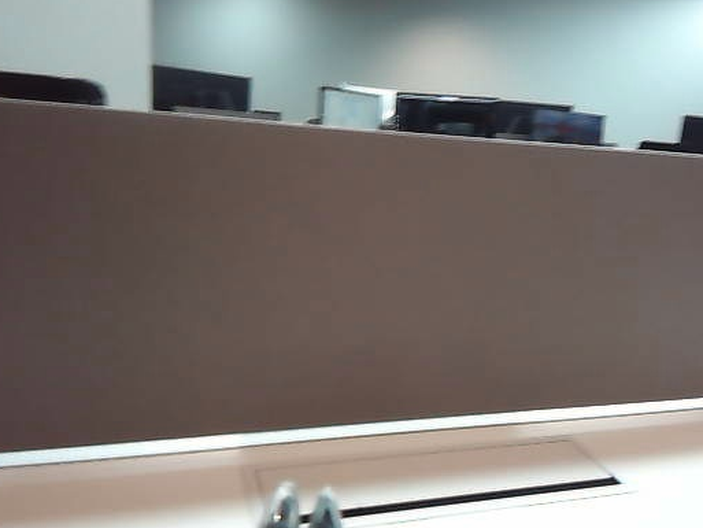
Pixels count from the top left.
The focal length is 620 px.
### between the divider panel at (326, 283) and the spot at pixel (41, 10) which is further from camera
Reply in plain English.
The farther one is the spot at pixel (41, 10).

### Range to the spot at pixel (614, 279)? [centimeters] Reply in plain English.
I'd say 72.9 centimetres.

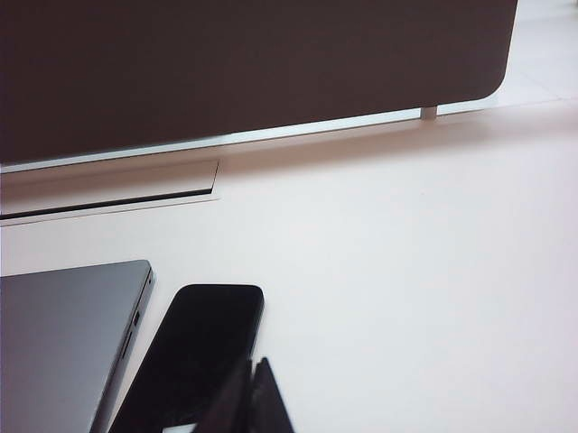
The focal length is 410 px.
### between the phone at (194, 356) and the spot at pixel (430, 150) which is further from camera
Reply in plain English.
The farther one is the spot at pixel (430, 150).

### Range to the spot at pixel (258, 317)? [centimeters] Reply in plain English.
I'd say 34.1 centimetres.

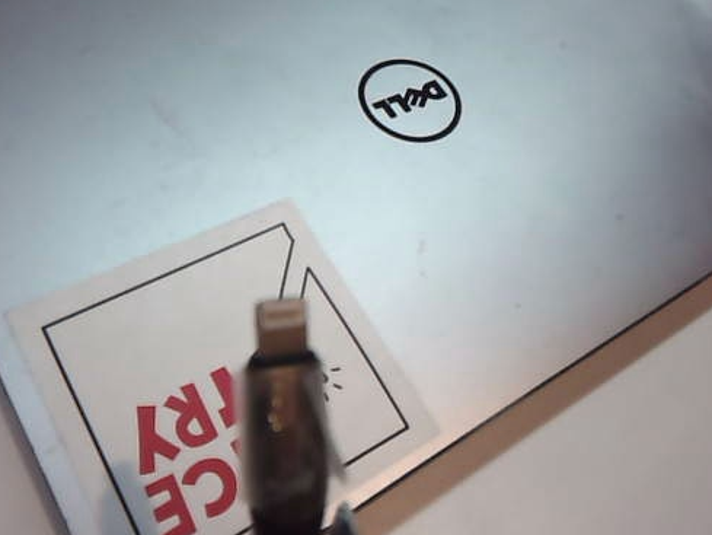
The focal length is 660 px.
### between the spot at pixel (240, 344) and the spot at pixel (572, 120) which is further from camera
Reply in plain English.
The farther one is the spot at pixel (572, 120).

### Range to the spot at pixel (604, 54)? [centimeters] Reply in plain English.
I'd say 28.4 centimetres.

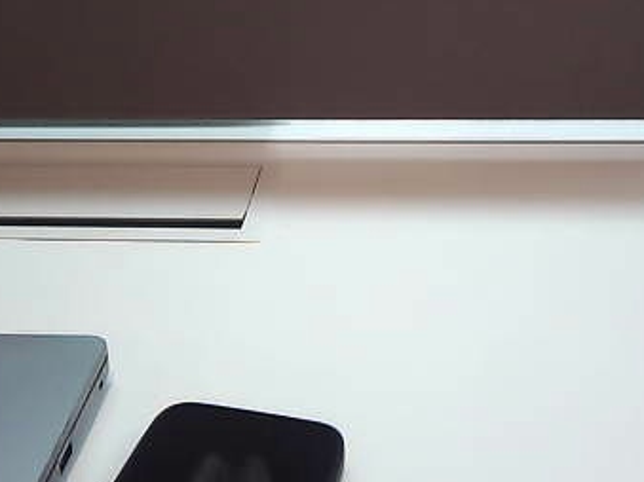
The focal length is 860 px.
### between the spot at pixel (227, 14) and the spot at pixel (268, 431) which is further from camera
Reply in plain English.
The farther one is the spot at pixel (227, 14).

### Range to the spot at pixel (189, 384)? [centimeters] Reply in plain English.
I'd say 40.2 centimetres.

